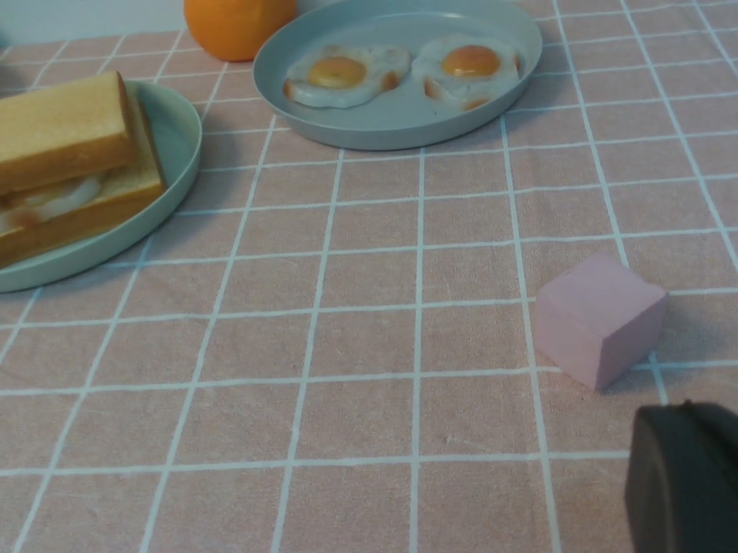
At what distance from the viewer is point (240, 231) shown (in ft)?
1.246

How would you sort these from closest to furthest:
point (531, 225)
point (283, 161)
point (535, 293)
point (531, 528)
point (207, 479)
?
point (531, 528) < point (207, 479) < point (535, 293) < point (531, 225) < point (283, 161)

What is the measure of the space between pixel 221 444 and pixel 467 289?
0.129 metres

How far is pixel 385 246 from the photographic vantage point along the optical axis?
35.5 cm

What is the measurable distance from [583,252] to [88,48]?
17.38 inches

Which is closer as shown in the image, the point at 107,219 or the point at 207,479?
the point at 207,479

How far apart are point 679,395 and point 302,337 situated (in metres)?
0.161

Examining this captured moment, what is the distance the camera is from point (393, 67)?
468mm

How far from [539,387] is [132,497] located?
0.164m

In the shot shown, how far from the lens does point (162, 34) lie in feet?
1.889

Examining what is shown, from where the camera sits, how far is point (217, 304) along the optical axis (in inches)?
13.40

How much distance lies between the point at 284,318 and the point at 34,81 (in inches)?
13.50

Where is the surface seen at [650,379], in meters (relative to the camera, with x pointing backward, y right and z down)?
(-0.274, 0.113, 0.041)

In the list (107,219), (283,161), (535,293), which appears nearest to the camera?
(535,293)

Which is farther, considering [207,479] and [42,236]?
[42,236]

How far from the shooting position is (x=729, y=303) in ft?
0.975

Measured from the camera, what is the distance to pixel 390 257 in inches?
13.71

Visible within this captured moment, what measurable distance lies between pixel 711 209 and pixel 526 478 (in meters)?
0.181

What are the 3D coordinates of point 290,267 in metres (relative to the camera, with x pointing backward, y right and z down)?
(-0.353, -0.040, -0.004)

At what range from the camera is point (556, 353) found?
0.913 feet

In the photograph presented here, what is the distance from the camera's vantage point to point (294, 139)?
17.35 inches

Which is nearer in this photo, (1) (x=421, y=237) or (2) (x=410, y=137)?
(1) (x=421, y=237)

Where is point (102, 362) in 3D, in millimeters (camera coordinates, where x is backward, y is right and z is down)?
(-323, -120, 39)
